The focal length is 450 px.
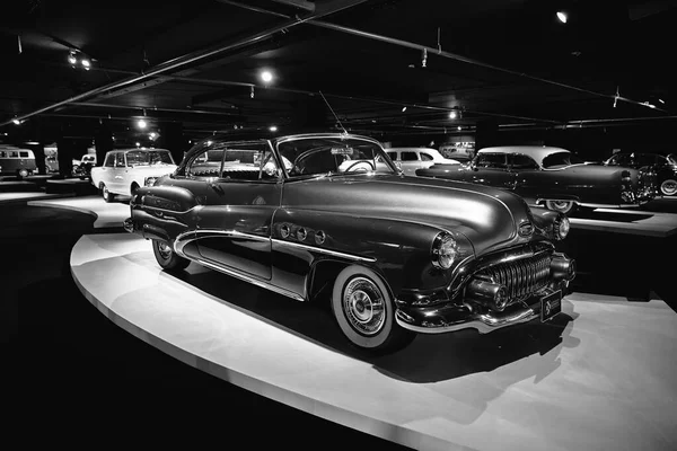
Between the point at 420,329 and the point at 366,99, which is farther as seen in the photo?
the point at 366,99

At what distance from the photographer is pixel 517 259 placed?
3299 mm

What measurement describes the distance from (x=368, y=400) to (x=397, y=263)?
2.92ft

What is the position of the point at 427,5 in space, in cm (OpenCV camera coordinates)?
(137, -342, 694)

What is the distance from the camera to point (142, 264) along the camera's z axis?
6070mm

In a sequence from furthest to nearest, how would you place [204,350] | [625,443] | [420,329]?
[204,350], [420,329], [625,443]

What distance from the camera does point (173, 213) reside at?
16.8ft

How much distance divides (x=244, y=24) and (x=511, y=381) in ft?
23.8

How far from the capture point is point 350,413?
2.58 m

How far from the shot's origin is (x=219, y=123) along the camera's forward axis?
25656mm

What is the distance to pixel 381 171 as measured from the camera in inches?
177

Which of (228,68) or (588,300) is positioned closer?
(588,300)

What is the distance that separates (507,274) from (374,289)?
0.95m

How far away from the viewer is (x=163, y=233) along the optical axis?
5.31 m

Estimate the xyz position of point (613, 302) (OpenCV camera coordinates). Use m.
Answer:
(2.75, 0.77, 4.48)

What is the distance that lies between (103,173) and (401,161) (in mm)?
9805

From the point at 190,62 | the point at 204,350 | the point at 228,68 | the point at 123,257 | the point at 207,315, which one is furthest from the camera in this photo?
the point at 228,68

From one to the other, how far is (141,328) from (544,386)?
3.15m

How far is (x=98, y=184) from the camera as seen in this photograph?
1421 centimetres

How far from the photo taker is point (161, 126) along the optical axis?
24.8 metres

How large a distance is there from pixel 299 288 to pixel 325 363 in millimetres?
707

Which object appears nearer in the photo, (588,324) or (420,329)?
(420,329)

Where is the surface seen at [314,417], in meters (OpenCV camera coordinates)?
(-0.15, 1.15, 2.68)
